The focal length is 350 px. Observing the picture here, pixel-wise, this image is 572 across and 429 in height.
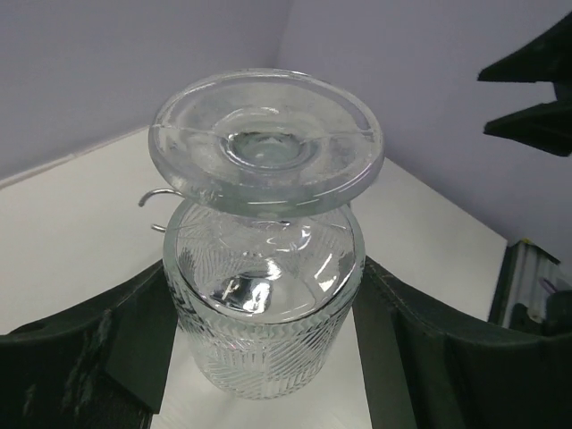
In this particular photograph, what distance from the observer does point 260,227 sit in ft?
0.332

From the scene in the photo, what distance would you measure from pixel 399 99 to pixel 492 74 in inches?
17.42

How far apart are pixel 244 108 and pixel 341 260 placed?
2.07 inches

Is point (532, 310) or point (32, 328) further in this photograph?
point (532, 310)

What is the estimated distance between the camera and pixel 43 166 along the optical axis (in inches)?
21.11

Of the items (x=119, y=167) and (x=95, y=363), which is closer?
(x=95, y=363)

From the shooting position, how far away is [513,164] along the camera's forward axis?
2.423 ft

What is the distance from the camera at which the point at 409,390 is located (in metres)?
0.076

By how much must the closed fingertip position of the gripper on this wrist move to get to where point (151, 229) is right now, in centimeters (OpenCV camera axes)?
(-20.0, -0.3, 37.6)

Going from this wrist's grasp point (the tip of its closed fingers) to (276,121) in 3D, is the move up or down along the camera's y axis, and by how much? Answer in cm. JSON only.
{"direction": "up", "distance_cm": 4.4}

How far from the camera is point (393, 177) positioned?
80.3 cm

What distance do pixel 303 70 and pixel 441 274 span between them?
605 mm

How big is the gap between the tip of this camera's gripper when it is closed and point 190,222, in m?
0.049

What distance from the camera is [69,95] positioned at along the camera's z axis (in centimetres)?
50.7

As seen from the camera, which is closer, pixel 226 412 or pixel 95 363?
pixel 95 363

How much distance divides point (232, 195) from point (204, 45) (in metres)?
0.686

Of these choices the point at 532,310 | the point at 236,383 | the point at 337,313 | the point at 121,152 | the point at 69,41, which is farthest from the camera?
the point at 532,310

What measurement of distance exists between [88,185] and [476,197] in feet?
2.640

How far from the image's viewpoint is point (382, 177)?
0.789 meters

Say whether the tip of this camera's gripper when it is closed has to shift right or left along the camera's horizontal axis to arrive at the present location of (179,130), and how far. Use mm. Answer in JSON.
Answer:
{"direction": "left", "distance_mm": 21}

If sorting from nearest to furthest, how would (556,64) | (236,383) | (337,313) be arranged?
(337,313) < (236,383) < (556,64)

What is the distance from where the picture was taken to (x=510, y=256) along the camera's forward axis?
0.761m

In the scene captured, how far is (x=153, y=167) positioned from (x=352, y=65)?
523 mm

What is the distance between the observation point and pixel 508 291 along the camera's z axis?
2.225ft

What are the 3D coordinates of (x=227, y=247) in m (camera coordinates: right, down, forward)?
(-0.018, 0.009, 0.106)

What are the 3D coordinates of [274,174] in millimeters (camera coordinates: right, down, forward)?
(-3, -10, 81)

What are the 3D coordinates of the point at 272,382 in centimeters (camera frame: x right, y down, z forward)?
(-0.6, 5.9, 12.5)
